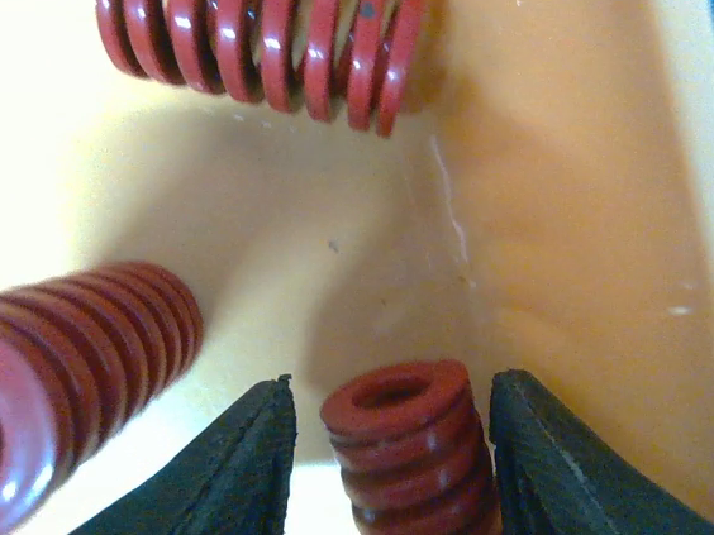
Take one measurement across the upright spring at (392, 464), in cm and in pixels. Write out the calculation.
True size ≈ 2.6 cm
Edge pixels: (340, 478), (484, 440)
Apparent size = √((484 - 340)² + (478 - 440)²) = 149 px
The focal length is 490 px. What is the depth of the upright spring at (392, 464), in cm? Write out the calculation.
Distance from the camera = focal length × true size / apparent size = 490 × 2.6 / 149 = 8.6 cm
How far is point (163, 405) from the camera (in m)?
0.108
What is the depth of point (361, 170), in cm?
10.6
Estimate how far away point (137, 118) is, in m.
0.102
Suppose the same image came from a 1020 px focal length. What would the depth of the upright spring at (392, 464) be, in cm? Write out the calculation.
Distance from the camera = focal length × true size / apparent size = 1020 × 2.6 / 149 = 17.8 cm
